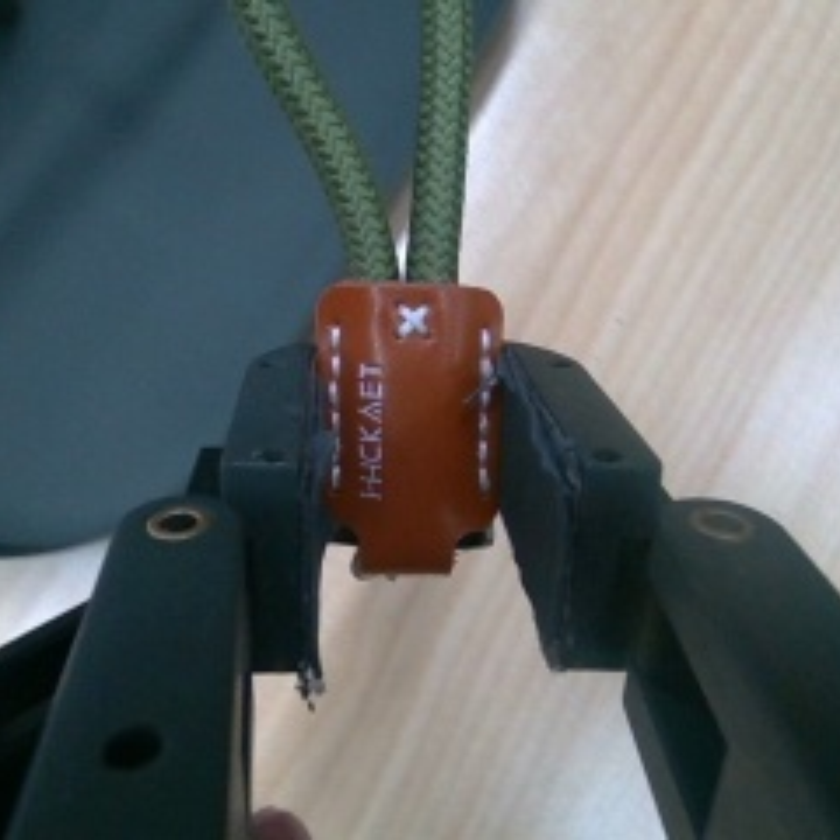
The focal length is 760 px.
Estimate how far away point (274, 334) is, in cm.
23.7
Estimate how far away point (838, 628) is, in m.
0.063
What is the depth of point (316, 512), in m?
0.090
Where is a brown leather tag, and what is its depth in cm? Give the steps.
Position in the image: (404, 334)
Endpoints: (409, 285), (409, 572)
Apparent size = 572 - 285 = 287 px
Actual size ~ 3.8 cm
Distance from the camera = focal length * actual size / apparent size = 760 * 3.8 / 287 = 10.1 cm
